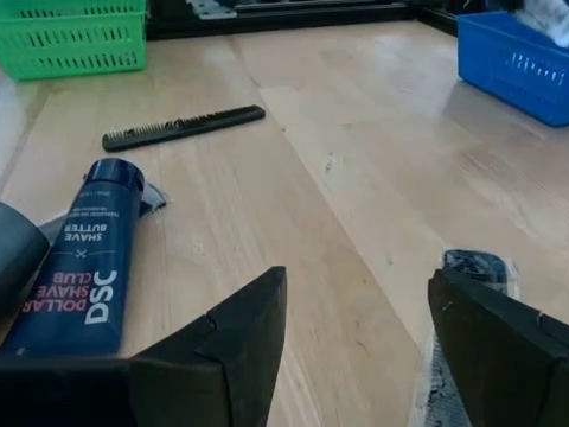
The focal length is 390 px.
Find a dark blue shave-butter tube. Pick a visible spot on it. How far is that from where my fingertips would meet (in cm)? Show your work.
Where the fingertips would meet: at (358, 282), depth ≈ 10.9 cm
Dark blue shave-butter tube: at (69, 324), depth ≈ 15.8 cm
Forward = object depth − fingertip depth = 15.8 − 10.9 = 4.9 cm
Right of the fingertips ≈ -11.5 cm
Down from the fingertips ≈ 2.6 cm
Distance = √(forward² + right² + down²) = √(4.9² + (-11.5)² + 2.6²) = 12.8 cm
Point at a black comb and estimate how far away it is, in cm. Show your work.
Position in the image: (153, 134)
Edges: (102, 144), (265, 112)
Apparent size = √((265 − 102)² + (144 − 112)²) = 166 px
Actual size ≈ 12.5 cm
Depth = focal length × actual size ÷ apparent size = 390 × 12.5 ÷ 166 = 29.4 cm
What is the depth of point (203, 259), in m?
0.195
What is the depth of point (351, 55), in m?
0.458
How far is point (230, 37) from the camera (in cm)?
51.3
